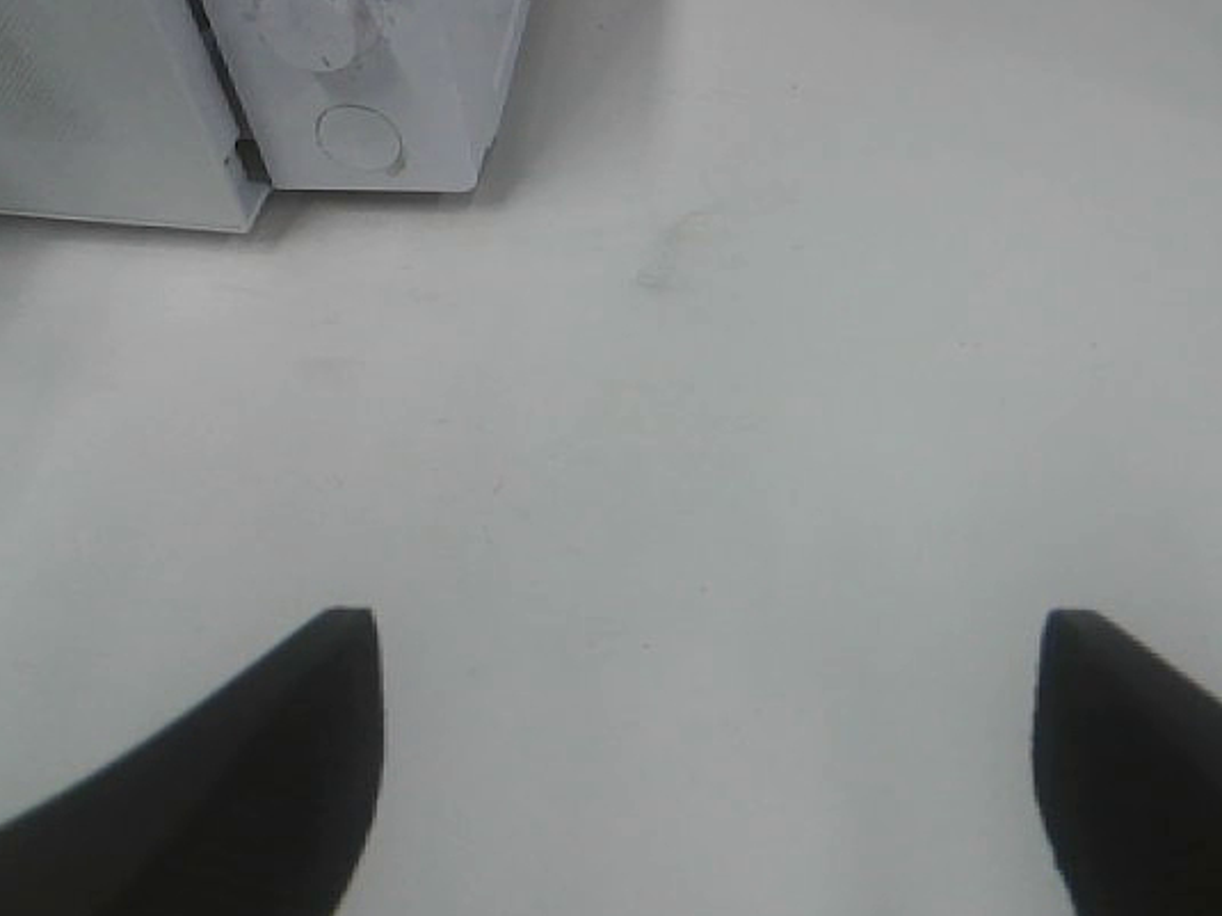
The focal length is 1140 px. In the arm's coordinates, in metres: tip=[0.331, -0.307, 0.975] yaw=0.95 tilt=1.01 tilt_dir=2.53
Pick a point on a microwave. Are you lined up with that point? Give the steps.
Microwave: at (350, 23)
Where the gripper would land, going straight down: below the picture
Gap right in the picture ≈ -0.132 m
Gap up in the picture ≈ 0.327 m
Picture right, in the arm's axes = (cos(yaw), sin(yaw)) = (cos(0.95), sin(0.95)) = (0.582, 0.813)
Picture up, in the arm's axes = (-sin(yaw), cos(yaw)) = (-0.813, 0.582)
Move = gap right · picture right + gap up · picture up = -0.132 · (0.582, 0.813) + 0.327 · (-0.813, 0.582) = (-0.343, 0.083) m
Goal = tip + move = (0.331, -0.307) + (-0.343, 0.083) = (-0.012, -0.224) m
Distance to move = √((-0.343)² + 0.083²) = 0.353 m
Lined up (within 0.02 m)? 0.353 ≥ 0.02, so no
